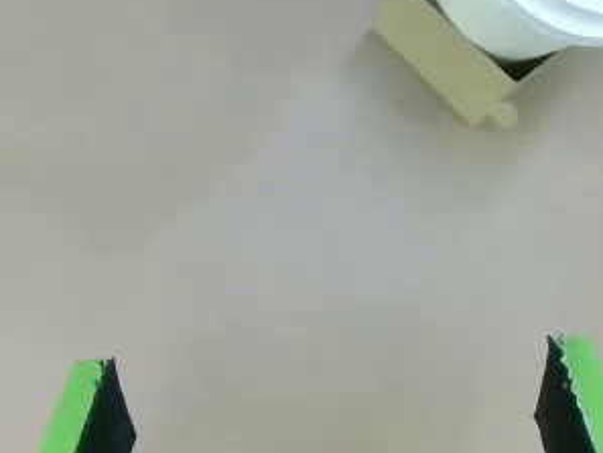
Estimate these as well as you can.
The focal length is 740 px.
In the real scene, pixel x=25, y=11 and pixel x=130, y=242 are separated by 15.5 cm, point to point.
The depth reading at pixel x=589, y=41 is 24.2 cm.
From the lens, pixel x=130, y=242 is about 39.6 cm away.
